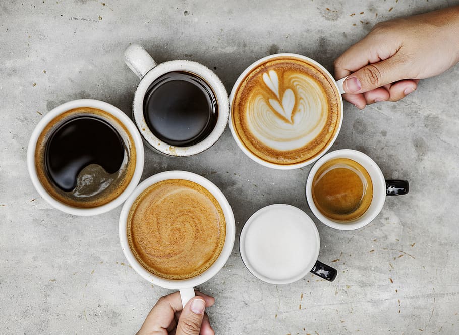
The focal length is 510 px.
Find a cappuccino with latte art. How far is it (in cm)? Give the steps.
Pixel: (285, 111)
Endpoints: (262, 163), (308, 58)
Size in pixels = √((308 − 262)² + (163 − 58)²) = 115 px
Actual size ≈ 10.0 cm
Depth = focal length × actual size / size in pixels = 510 × 10.0 / 115 = 44.3 cm
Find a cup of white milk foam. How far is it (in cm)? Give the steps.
Pixel: (282, 246)
Endpoints: (245, 224), (335, 277)
Size in pixels = √((335 − 245)² + (277 − 224)²) = 104 px
Actual size ≈ 9.2 cm
Depth = focal length × actual size / size in pixels = 510 × 9.2 / 104 = 45.1 cm
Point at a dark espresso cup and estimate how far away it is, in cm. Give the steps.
Pixel: (177, 104)
Endpoints: (128, 47), (213, 143)
Size in pixels = √((213 − 128)² + (143 − 47)²) = 128 px
Actual size ≈ 10.8 cm
Depth = focal length × actual size / size in pixels = 510 × 10.8 / 128 = 43.0 cm
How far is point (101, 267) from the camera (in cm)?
46.5
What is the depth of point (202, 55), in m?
0.46
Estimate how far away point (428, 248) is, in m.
0.48
